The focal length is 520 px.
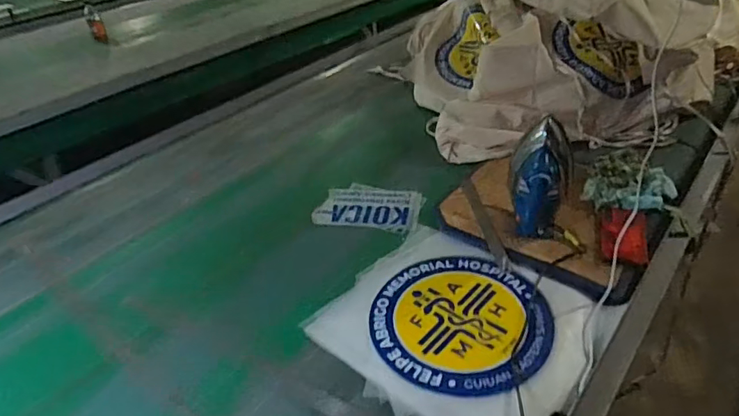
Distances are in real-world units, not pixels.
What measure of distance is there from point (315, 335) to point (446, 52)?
40.27 inches

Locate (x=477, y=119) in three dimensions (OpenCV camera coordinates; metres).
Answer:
(0.278, -0.229, 1.336)

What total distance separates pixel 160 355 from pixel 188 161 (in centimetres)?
80.0

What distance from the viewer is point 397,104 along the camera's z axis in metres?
1.65

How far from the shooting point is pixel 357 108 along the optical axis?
1688mm

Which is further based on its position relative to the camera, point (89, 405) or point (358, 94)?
point (358, 94)

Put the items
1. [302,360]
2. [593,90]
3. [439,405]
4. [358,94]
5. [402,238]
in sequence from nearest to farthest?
[439,405] < [302,360] < [402,238] < [593,90] < [358,94]

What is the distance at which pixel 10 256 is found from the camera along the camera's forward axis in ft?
4.14

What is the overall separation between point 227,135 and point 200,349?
0.94 m

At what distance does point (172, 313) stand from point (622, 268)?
78.6 cm

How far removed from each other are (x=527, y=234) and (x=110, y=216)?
104.8cm

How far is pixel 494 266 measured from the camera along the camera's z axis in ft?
3.13

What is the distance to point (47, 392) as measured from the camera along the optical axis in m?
0.82

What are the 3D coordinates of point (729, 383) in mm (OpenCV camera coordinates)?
(1124, 548, 1615)

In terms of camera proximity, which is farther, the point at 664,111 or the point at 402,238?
the point at 664,111

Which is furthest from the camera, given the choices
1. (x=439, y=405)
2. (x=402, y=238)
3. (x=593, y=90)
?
(x=593, y=90)

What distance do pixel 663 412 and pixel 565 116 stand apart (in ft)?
3.23

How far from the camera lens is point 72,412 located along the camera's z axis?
0.78 m

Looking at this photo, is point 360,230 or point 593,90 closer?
point 360,230

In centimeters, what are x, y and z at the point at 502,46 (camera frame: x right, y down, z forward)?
(33.2, -40.1, 128.8)

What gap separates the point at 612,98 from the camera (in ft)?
4.19

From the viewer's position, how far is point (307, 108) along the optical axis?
1.75 meters

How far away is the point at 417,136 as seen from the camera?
146.7 cm
